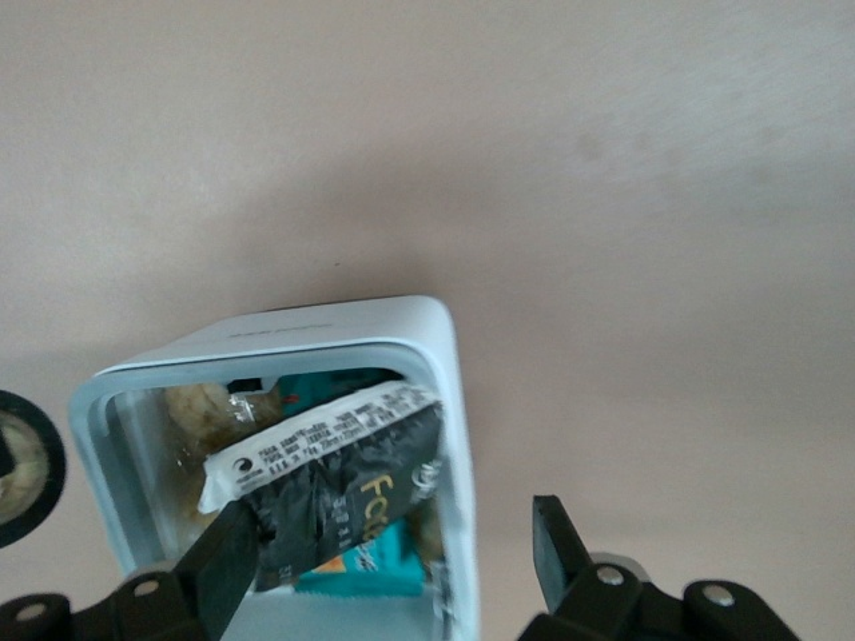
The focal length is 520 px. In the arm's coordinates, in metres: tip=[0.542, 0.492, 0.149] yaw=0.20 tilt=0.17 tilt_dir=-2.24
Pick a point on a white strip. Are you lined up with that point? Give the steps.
White strip: at (322, 430)
Spot straight below the gripper: (398, 505)
Offset right in the image: about -0.023 m
Offset up in the image: about 0.025 m
Image right, in the arm's axes = (cos(yaw), sin(yaw)) = (cos(0.20), sin(0.20)) = (0.980, 0.199)
Image up, in the arm's axes = (-sin(yaw), cos(yaw)) = (-0.199, 0.980)
Move = offset right * image right + offset up * image up = -0.023 * (0.980, 0.199) + 0.025 * (-0.199, 0.980) = (-0.028, 0.020) m
Target = tip + move = (0.542, 0.492) + (-0.028, 0.020) = (0.514, 0.512) m
Length of the move = sqrt((-0.028)^2 + 0.020^2) = 0.034 m
Lined up (within 0.02 m)? 0.034 >= 0.02, so no
